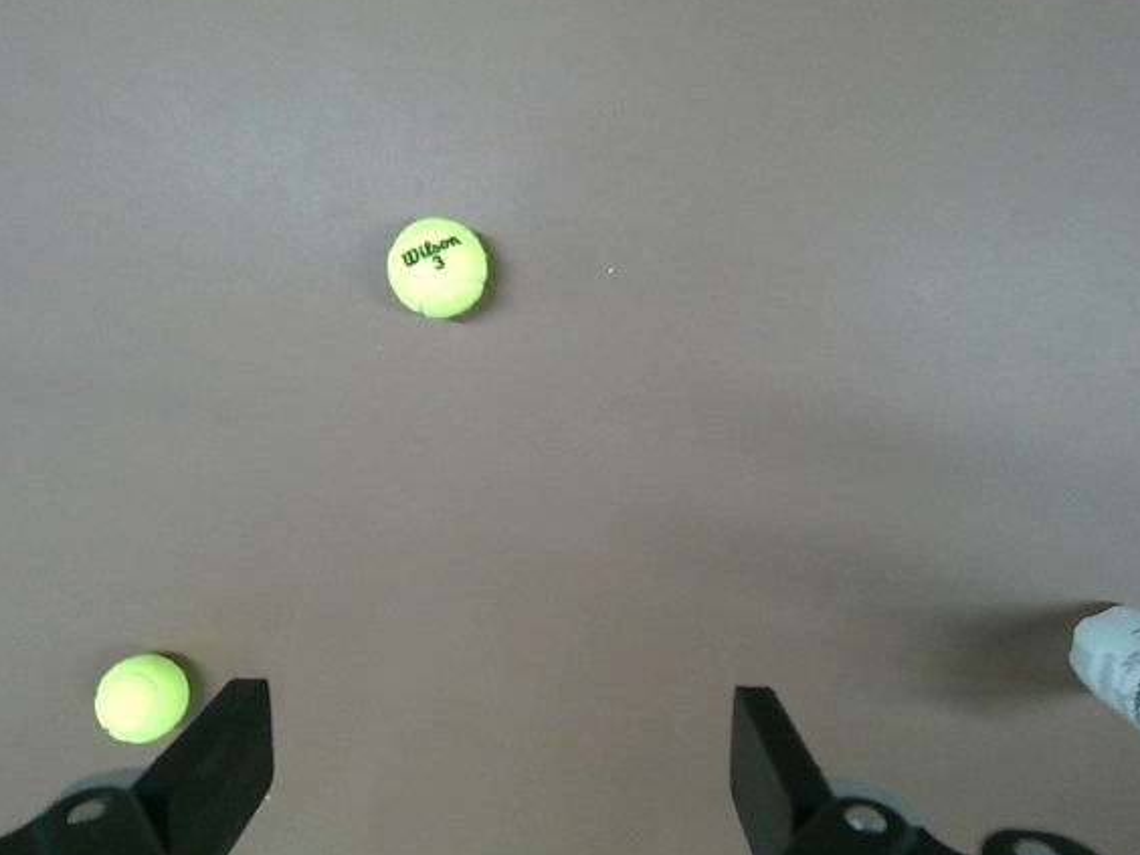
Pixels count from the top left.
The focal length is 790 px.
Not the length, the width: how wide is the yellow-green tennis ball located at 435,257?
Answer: Approximately 6.6 centimeters.
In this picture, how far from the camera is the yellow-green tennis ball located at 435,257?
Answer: 52.2 centimeters, roughly.
